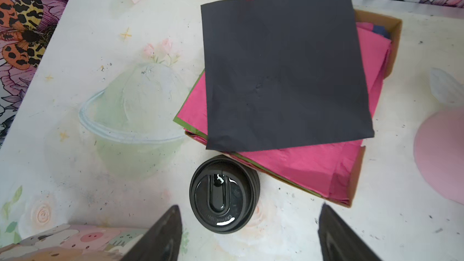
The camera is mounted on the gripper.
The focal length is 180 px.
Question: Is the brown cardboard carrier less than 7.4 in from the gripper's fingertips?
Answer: no

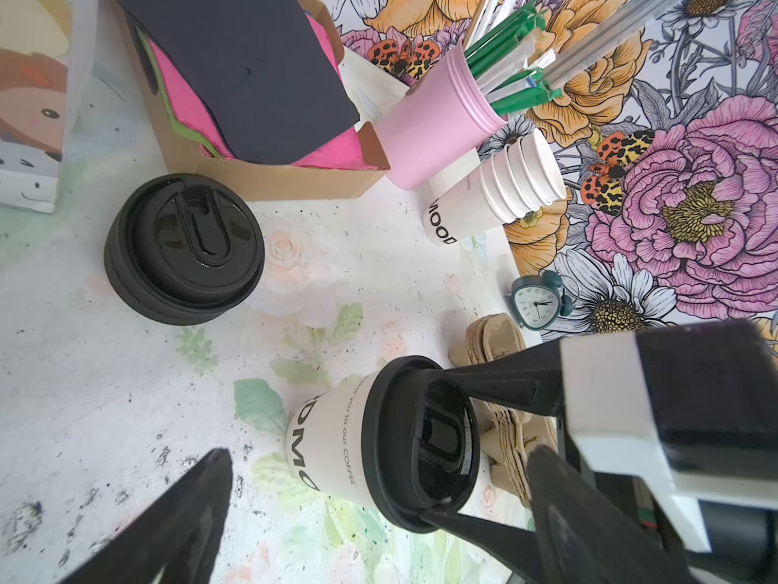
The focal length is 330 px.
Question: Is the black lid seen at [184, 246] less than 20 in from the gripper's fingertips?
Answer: yes

